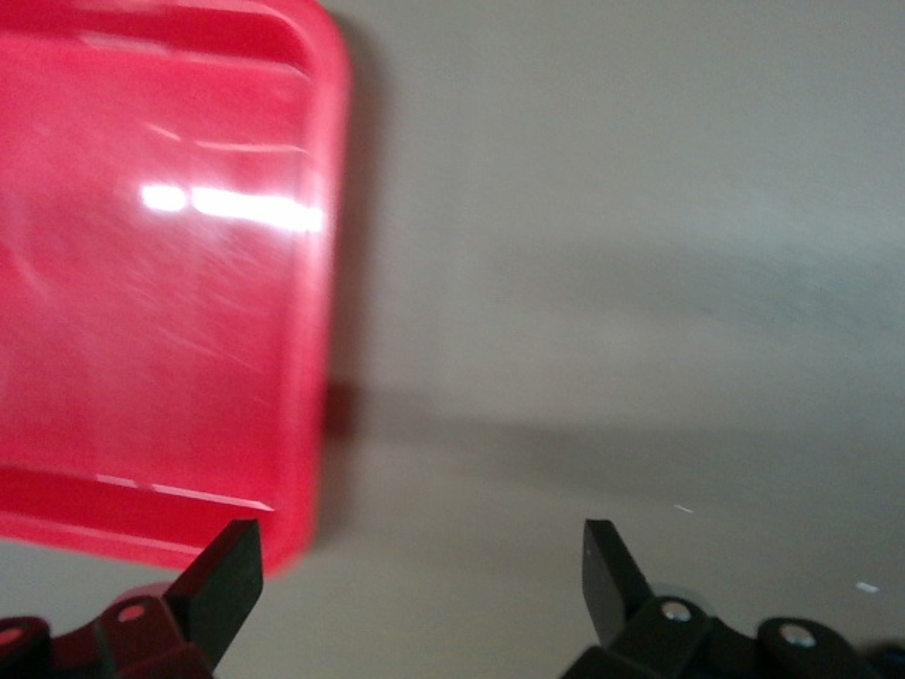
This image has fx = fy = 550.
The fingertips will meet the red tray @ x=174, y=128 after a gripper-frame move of 12.2 centimetres left, 15.5 centimetres up and 10.3 centimetres forward.
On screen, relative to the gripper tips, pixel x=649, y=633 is lower.
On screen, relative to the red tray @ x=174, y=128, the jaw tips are lower.
